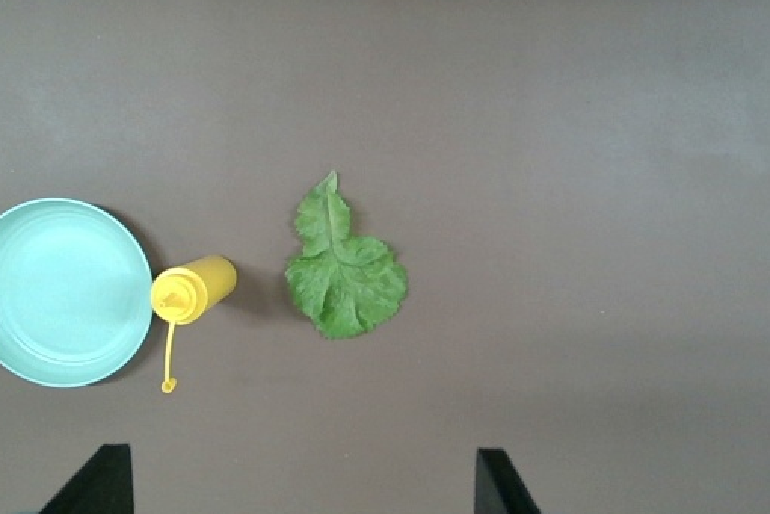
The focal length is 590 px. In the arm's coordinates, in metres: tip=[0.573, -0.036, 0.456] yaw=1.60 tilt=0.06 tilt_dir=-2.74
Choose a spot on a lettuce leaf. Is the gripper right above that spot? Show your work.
Lettuce leaf: pixel (349, 284)
Going straight down, the gripper lands at: (343, 281)
Gap right in the picture: about 0.006 m
Gap up in the picture: about -0.003 m
Picture right, in the arm's axes = (cos(yaw), sin(yaw)) = (cos(1.60), sin(1.60)) = (-0.029, 1.000)
Picture up, in the arm's axes = (-sin(yaw), cos(yaw)) = (-1.000, -0.029)
Move = gap right * picture right + gap up * picture up = 0.006 * (-0.029, 1.000) + (-0.003) * (-1.000, -0.029) = (0.003, 0.006) m
New position = tip + move = (0.573, -0.036) + (0.003, 0.006) = (0.576, -0.030) m
Distance to move = sqrt(0.003^2 + 0.006^2) = 0.007 m
Lined up (within 0.02 m)? 0.007 < 0.02, so yes
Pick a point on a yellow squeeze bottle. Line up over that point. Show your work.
Yellow squeeze bottle: pixel (184, 291)
Going straight down, the gripper lands at: (343, 281)
Gap right in the picture: about -0.125 m
Gap up in the picture: about 0.011 m
Picture right, in the arm's axes = (cos(yaw), sin(yaw)) = (cos(1.60), sin(1.60)) = (-0.029, 1.000)
Picture up, in the arm's axes = (-sin(yaw), cos(yaw)) = (-1.000, -0.029)
Move = gap right * picture right + gap up * picture up = -0.125 * (-0.029, 1.000) + 0.011 * (-1.000, -0.029) = (-0.007, -0.125) m
New position = tip + move = (0.573, -0.036) + (-0.007, -0.125) = (0.566, -0.161) m
Distance to move = sqrt((-0.007)^2 + (-0.125)^2) = 0.125 m
Already lined up (within 0.02 m)? 0.125 >= 0.02, so no
